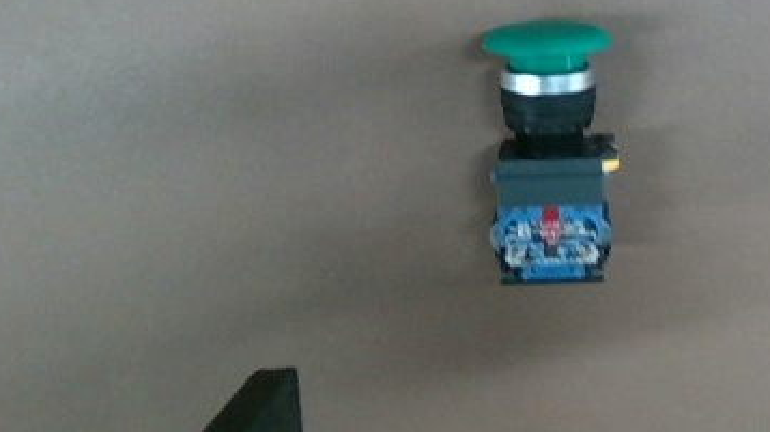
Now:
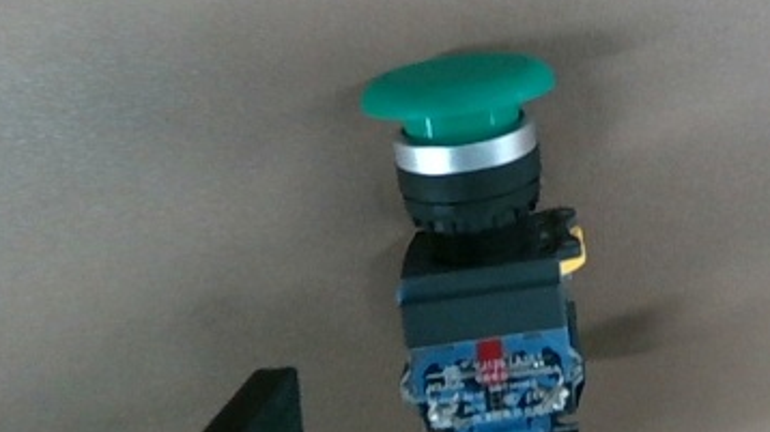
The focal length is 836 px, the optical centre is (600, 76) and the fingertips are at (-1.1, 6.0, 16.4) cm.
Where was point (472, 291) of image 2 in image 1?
[542, 175]
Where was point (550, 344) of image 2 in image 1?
[590, 216]
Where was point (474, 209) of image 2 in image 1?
[550, 120]
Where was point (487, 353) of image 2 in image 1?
[548, 217]
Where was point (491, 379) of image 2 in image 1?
[549, 235]
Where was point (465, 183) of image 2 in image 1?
[546, 102]
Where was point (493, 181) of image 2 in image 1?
[564, 103]
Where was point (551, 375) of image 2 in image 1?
[588, 237]
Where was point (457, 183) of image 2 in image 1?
[541, 101]
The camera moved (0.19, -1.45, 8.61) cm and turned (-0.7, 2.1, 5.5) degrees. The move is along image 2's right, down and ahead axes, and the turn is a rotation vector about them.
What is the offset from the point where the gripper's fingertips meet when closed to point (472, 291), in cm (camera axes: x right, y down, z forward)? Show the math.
Same point in image 1: (542, 175)
Lens distortion: small
With the camera's turn undone = (542, 175) rotated by (0.7, -2.1, -5.5) degrees = (521, 172)
Disparity in y = 172 - 291 = -119 px
Pixels from centre = 172 - 76 = 96 px
Depth = (focal length * move down - pixels from centre * move ahead) / disparity = (836 * (-1.45) - 96 * 8.61) / (-119) = (-1212.2 - 826.56) / (-119) = -2038.76 / (-119) = 17.1 cm
Right of the camera = (x - centre x) * depth / focal length = (472 - 600) * 17.1 / 836 = -2.6 cm
Down from the camera = (y - centre y) * depth / focal length = (291 - 76) * 17.1 / 836 = 4.4 cm
Offset = (right, down, depth) - fingertips = (-2.6, 4.4, 17.1) - (-1.1, 6.0, 16.4) = (-1.5, -1.6, 0.7) cm
Between the fingers? maybe
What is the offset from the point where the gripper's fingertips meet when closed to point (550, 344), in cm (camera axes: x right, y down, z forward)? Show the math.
Same point in image 1: (590, 216)
Lens distortion: small
With the camera's turn undone = (590, 216) rotated by (0.7, -2.1, -5.5) degrees = (572, 207)
Disparity in y = 207 - 344 = -137 px
Pixels from centre = 207 - 76 = 131 px
Depth = (focal length * move down - pixels from centre * move ahead) / disparity = (836 * (-1.45) - 131 * 8.61) / (-137) = (-1212.2 - 1127.91) / (-137) = -2340.11 / (-137) = 17.1 cm
Right of the camera = (x - centre x) * depth / focal length = (550 - 600) * 17.1 / 836 = -1.0 cm
Down from the camera = (y - centre y) * depth / focal length = (344 - 76) * 17.1 / 836 = 5.5 cm
Offset = (right, down, depth) - fingertips = (-1.0, 5.5, 17.1) - (-1.1, 6.0, 16.4) = (0.1, -0.5, 0.7) cm
Between the fingers? maybe
